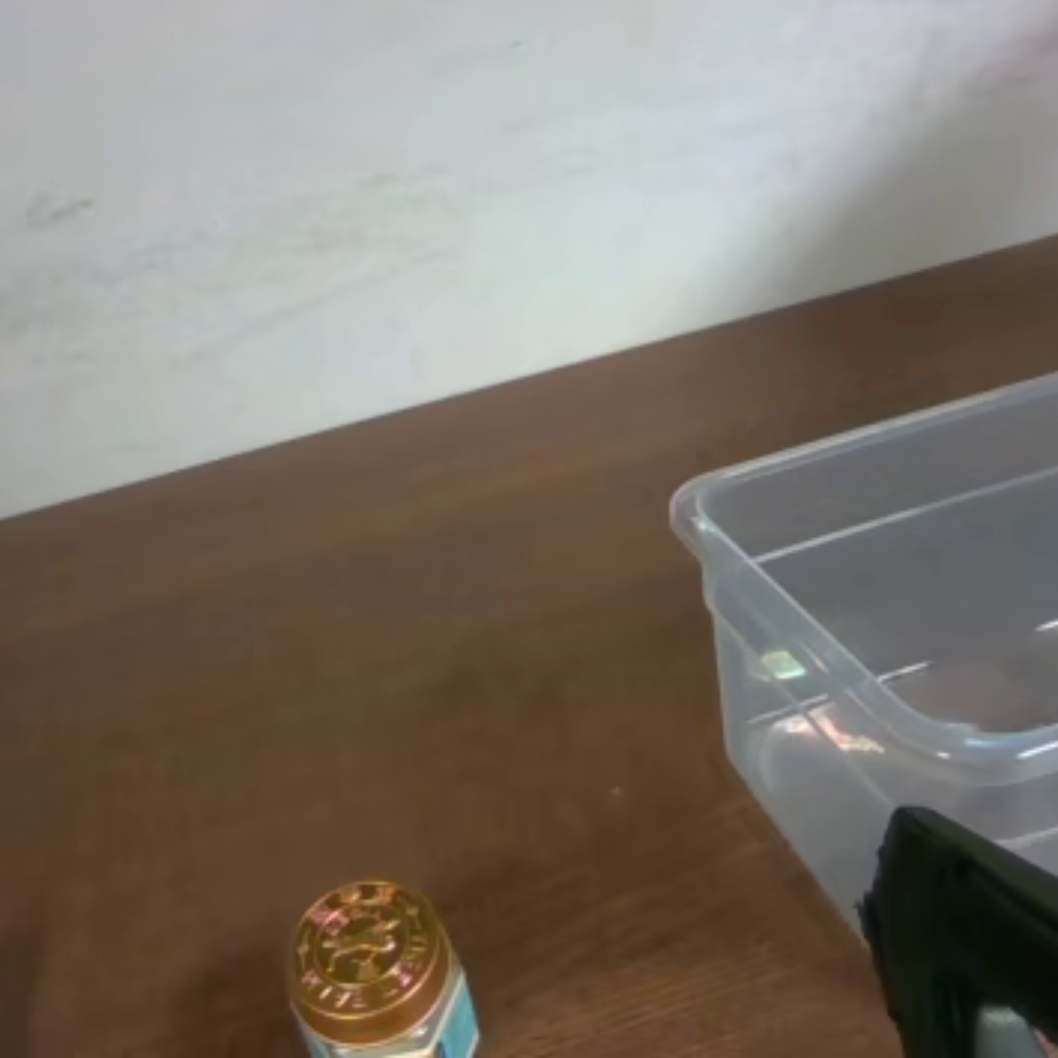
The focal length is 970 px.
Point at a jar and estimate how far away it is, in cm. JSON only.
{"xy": [372, 972], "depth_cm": 22.0}
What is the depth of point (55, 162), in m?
0.527
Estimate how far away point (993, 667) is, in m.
0.338
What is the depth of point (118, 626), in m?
0.471
